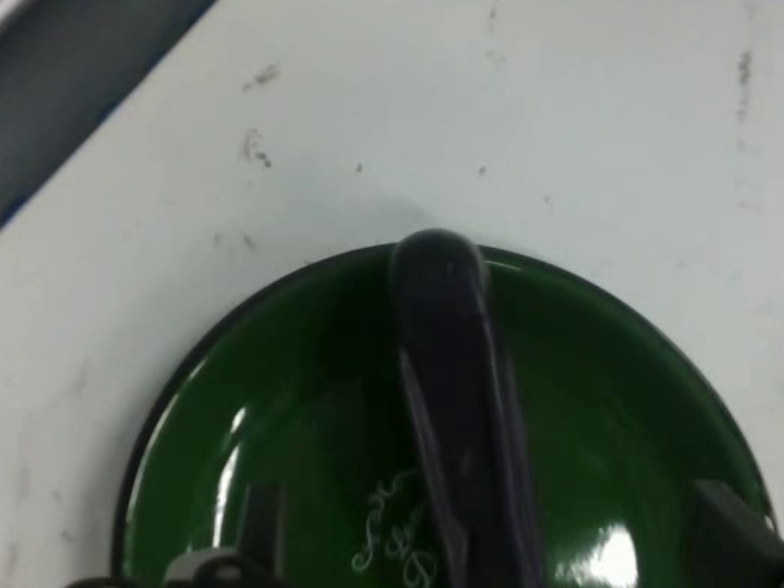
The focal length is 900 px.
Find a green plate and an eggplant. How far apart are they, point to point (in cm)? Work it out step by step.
Green plate: at (292, 426), depth: about 33.7 cm
Eggplant: at (456, 412), depth: about 29.6 cm
Gap across the image: about 5.7 cm
Depth gap = 33.7 - 29.6 = 4.1 cm
Total distance = sqrt(gap across the image^2 + depth gap^2) = sqrt(5.7^2 + 4.1^2) = 7.0 cm
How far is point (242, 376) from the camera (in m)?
0.33
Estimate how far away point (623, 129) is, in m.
0.40
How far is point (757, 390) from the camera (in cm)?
36.2
